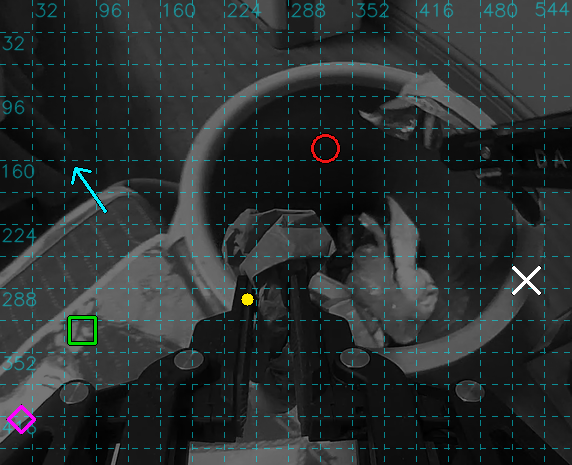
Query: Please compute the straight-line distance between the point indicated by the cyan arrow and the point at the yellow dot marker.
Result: About 0.621 m apart.
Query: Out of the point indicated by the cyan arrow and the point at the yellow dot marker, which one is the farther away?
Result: The point indicated by the cyan arrow lies farther out.
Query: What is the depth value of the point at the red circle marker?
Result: About 0.364 m from the camera.
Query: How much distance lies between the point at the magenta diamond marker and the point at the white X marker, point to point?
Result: That's roughly 0.342 m.
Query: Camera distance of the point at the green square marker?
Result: Estimated at 0.221 m.
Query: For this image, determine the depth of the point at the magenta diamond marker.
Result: I'd estimate 0.185 m.
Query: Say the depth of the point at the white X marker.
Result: Roughly 0.201 m.
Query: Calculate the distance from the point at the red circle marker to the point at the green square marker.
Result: It's about 0.272 m.
